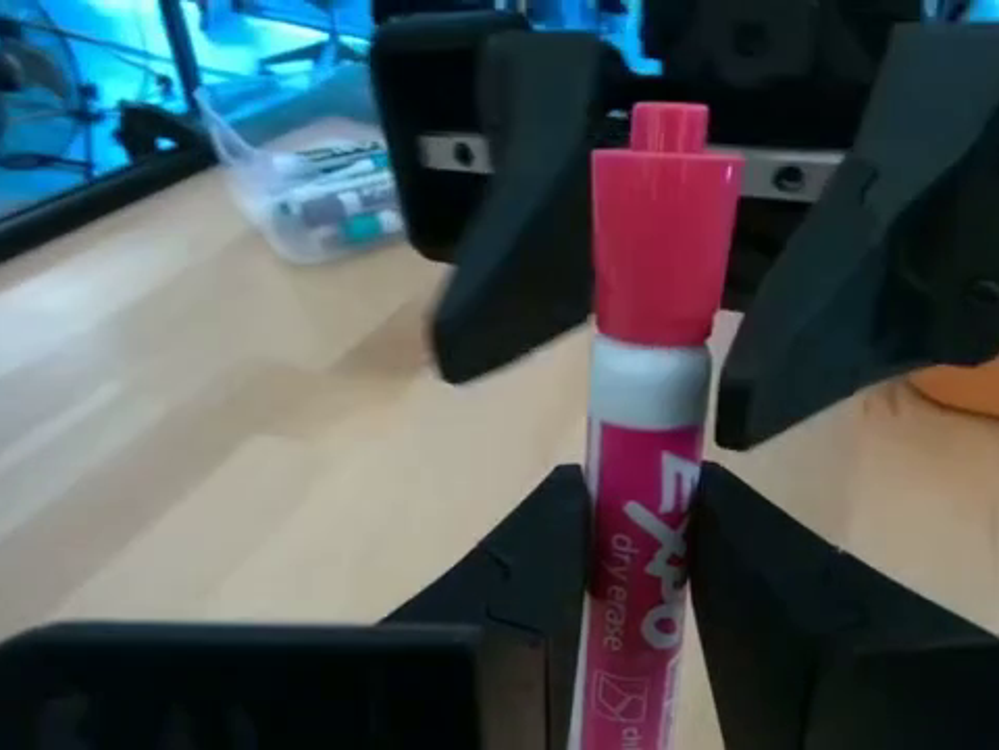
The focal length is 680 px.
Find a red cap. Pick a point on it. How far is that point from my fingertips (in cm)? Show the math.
Where the fingertips would meet: pixel (622, 500), depth: about 11.0 cm
Red cap: pixel (662, 184), depth: about 7.8 cm
Forward = object depth - fingertip depth = 7.8 - 11.0 = -3.2 cm
Right of the fingertips: about 0.2 cm
Down from the fingertips: about -4.2 cm
Straight-line distance = sqrt(forward^2 + right^2 + down^2) = sqrt((-3.2)^2 + 0.2^2 + (-4.2)^2) = 5.3 cm
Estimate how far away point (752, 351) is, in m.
0.085
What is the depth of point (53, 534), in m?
0.283
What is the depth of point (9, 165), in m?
2.165
